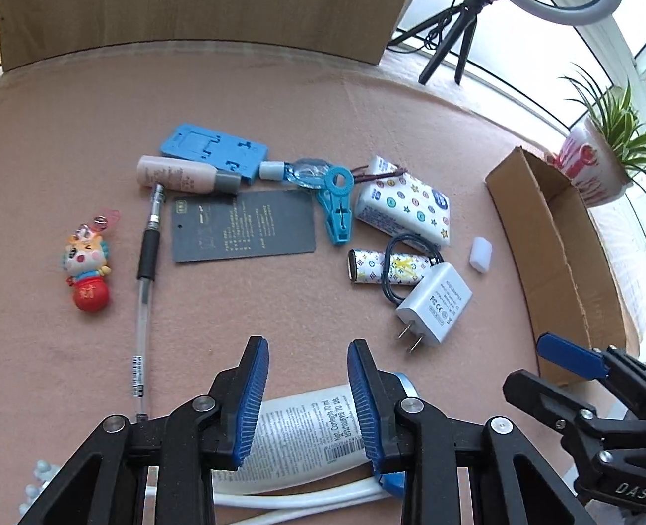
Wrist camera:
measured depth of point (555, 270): 23.6 cm
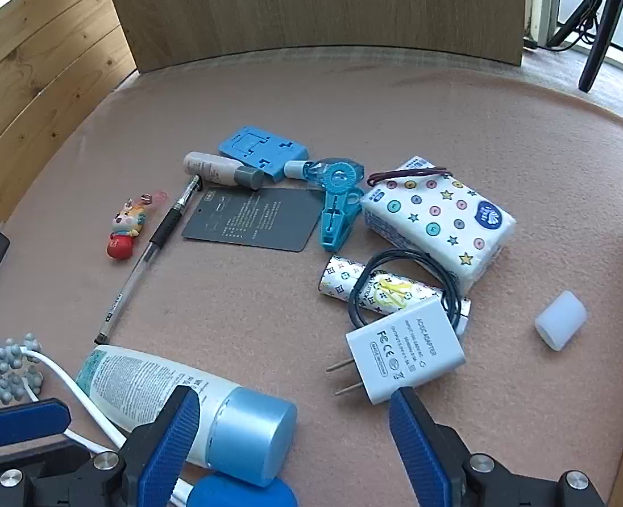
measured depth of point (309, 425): 15.9 cm
